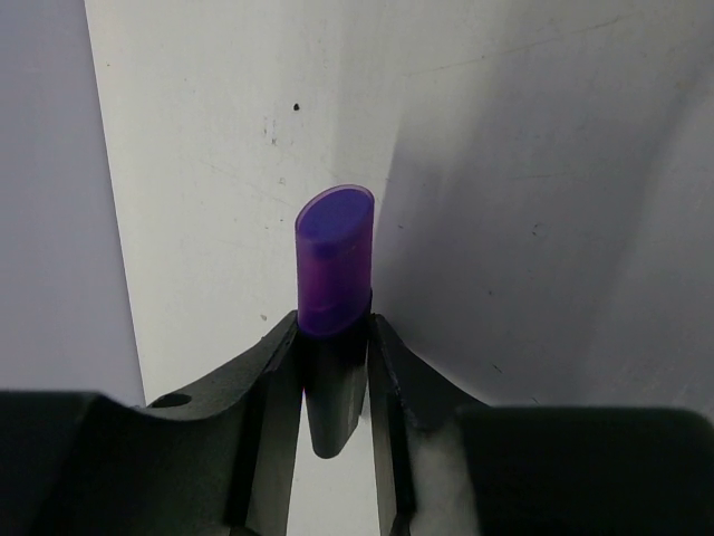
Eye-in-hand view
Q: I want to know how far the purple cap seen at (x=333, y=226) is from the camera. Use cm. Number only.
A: 10.2
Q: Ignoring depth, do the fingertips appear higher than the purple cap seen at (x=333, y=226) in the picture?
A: no
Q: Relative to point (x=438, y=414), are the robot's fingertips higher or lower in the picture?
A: higher
